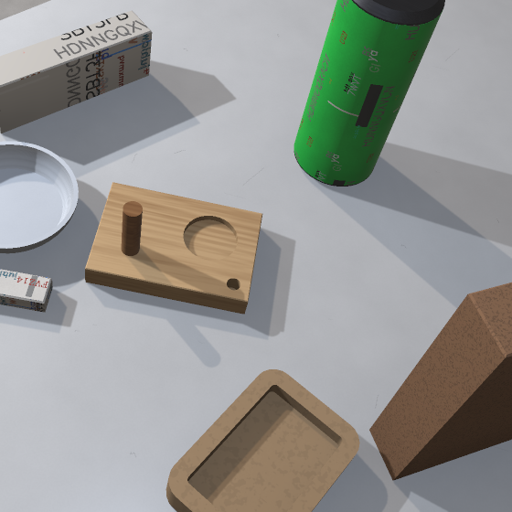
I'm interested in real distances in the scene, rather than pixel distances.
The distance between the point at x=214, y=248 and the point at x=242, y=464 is 12 cm.
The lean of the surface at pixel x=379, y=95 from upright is 0 degrees.
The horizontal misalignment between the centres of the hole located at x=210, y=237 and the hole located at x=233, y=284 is 3 cm.
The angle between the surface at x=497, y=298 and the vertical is 90 degrees.
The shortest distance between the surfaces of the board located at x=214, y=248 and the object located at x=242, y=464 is 4 cm.
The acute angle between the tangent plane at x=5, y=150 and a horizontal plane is 74 degrees.
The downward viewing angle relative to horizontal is 54 degrees.
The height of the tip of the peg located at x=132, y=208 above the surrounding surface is 4 cm.
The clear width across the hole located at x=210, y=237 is 3 cm.
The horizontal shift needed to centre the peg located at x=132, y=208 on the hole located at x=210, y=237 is 4 cm.
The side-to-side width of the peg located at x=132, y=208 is 1 cm.
